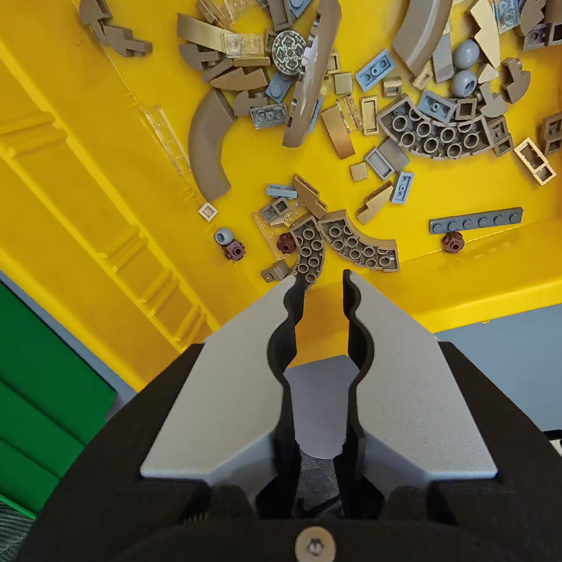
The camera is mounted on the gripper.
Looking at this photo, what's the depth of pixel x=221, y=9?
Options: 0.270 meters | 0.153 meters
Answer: 0.153 meters
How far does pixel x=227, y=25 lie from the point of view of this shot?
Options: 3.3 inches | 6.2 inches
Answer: 6.2 inches
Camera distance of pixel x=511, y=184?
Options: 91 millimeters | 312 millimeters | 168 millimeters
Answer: 168 millimeters
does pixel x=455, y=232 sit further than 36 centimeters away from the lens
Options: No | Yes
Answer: No
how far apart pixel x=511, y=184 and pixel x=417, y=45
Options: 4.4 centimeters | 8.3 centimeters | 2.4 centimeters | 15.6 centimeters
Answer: 8.3 centimeters
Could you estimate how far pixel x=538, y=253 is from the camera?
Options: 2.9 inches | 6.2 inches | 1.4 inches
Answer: 6.2 inches
